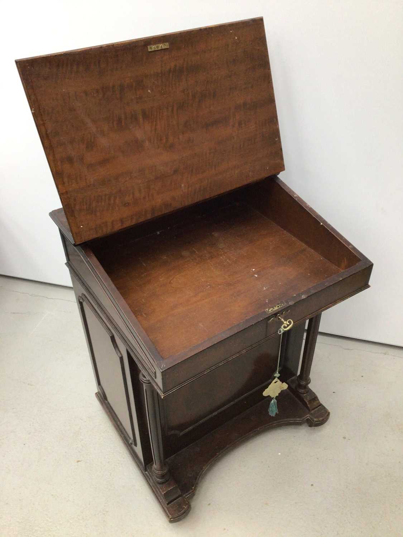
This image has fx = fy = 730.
<question>Longest side of the davenport desk at 186,243 — how long? Give it in feet. Roughly is fine. Tell me briefly.</question>
<answer>That's around 4 ft.</answer>
<question>Exceeds 2.8 ft in width: the davenport desk at 186,243? (yes/no)</question>
<answer>no</answer>
<question>Can you tell whether the shaped plinth base at 223,443 is broader than 4 ft? (yes/no)</question>
<answer>no</answer>
<question>What's the depth to the shaped plinth base at 223,443? Give it in feet. Roughly is fine. Tell me briefly.</question>
<answer>Somewhere near 7 ft.</answer>
<question>In this image, is the open hinged lid at 154,123 narrower than 1.1 ft? (yes/no)</question>
<answer>no</answer>
